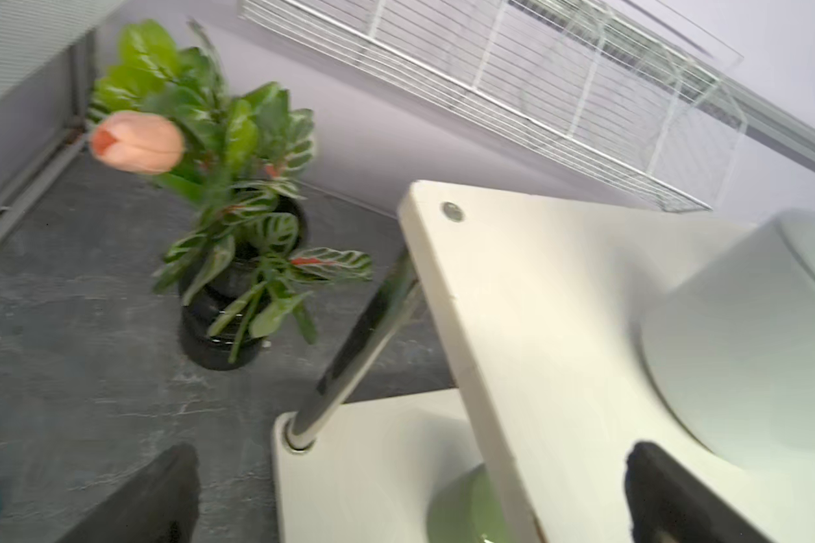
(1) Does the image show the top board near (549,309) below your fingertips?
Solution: No.
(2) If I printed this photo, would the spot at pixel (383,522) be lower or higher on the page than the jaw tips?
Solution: The spot at pixel (383,522) is lower in the photo.
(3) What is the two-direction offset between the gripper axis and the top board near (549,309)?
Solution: Aligning the claw with the top board near (549,309) in the gripper frame takes 7 centimeters right and 3 centimeters down.
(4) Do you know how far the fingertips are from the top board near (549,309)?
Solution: Measured from the fingertips, the top board near (549,309) is 12 centimeters away.
